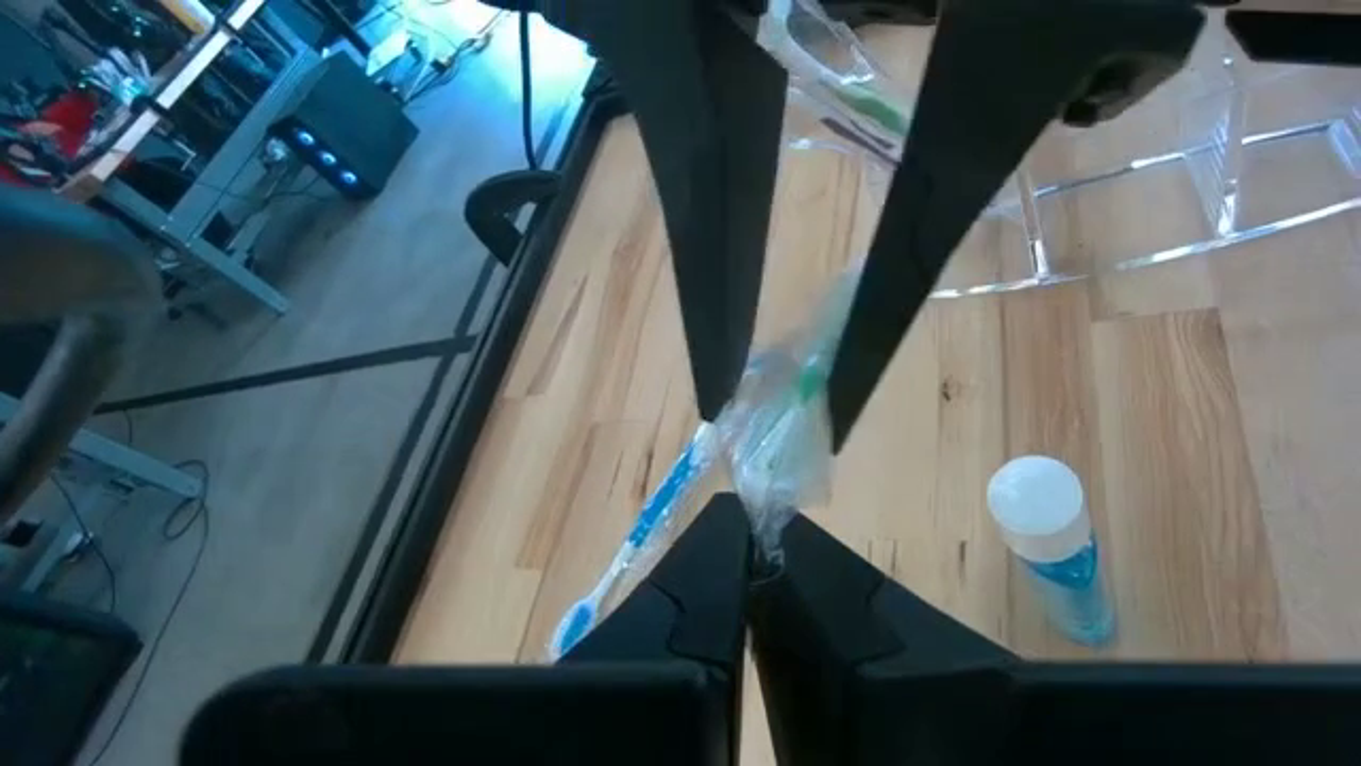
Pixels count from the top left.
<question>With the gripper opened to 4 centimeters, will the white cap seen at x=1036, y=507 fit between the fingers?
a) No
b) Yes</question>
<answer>b</answer>
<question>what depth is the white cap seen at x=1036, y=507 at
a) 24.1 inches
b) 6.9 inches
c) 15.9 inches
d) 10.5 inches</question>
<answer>b</answer>
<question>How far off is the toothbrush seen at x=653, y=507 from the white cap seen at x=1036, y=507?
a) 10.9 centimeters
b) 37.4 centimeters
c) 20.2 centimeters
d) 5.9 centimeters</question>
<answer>c</answer>
